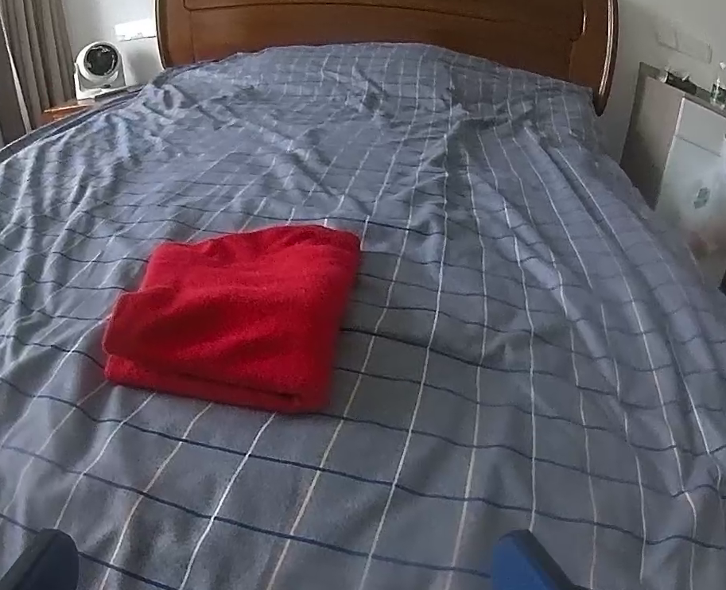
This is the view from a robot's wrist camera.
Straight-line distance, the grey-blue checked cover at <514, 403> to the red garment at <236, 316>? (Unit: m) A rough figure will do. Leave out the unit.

0.23

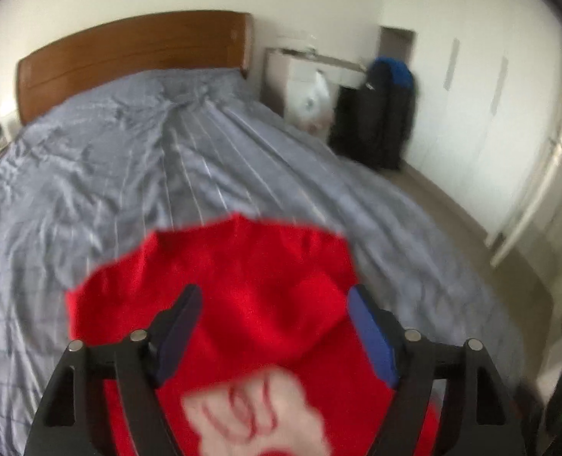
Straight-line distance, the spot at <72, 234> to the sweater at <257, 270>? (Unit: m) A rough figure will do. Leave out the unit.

0.33

